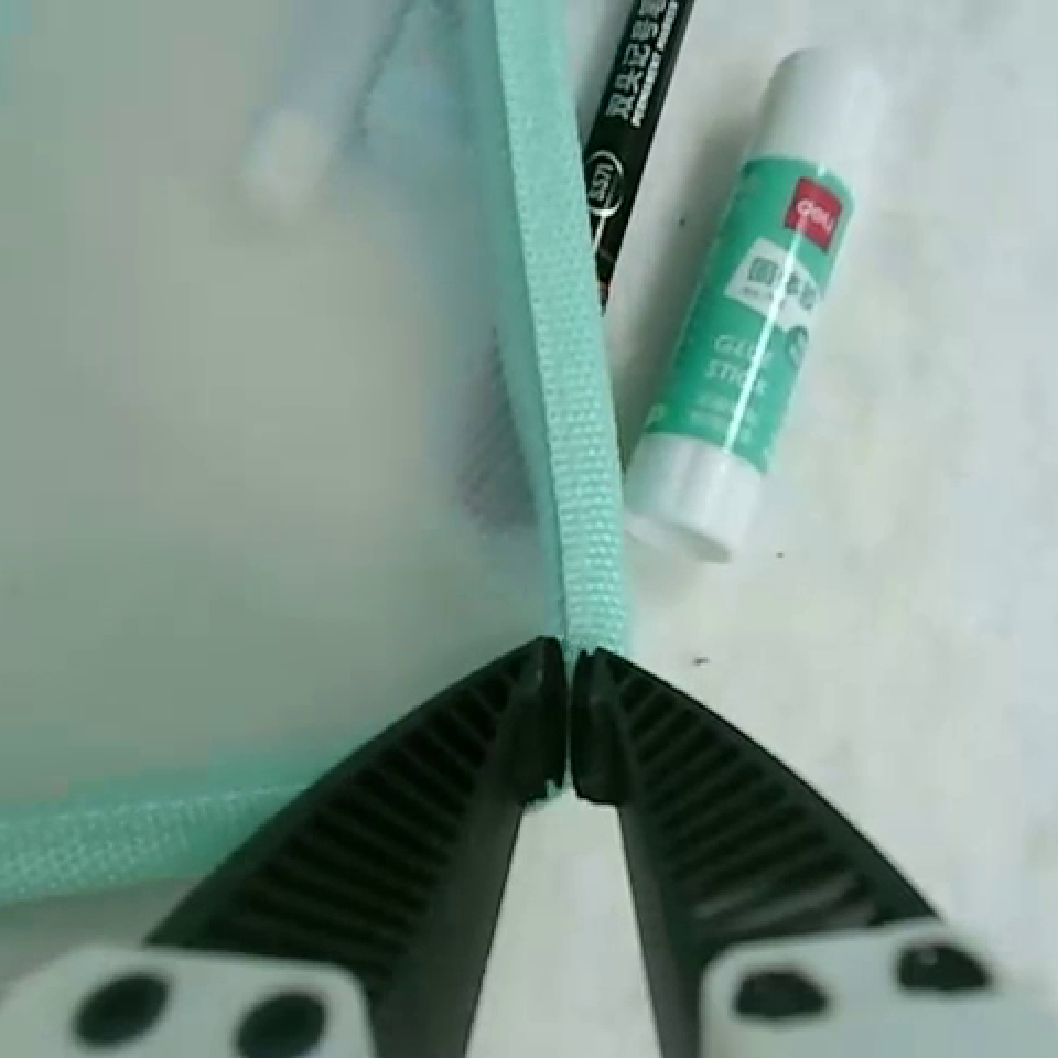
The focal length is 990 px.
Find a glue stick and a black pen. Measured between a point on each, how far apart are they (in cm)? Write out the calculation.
Glue stick: pixel (752, 309), depth ≈ 15.2 cm
Black pen: pixel (635, 131), depth ≈ 16.6 cm
Gap in the image plane ≈ 3.7 cm
Depth gap = 16.6 - 15.2 = 1.4 cm
Total distance = sqrt(gap in the image plane^2 + depth gap^2) = sqrt(3.7^2 + 1.4^2) = 4.0 cm
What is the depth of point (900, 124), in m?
0.180
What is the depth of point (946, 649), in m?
0.163
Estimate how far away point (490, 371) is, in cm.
15.9
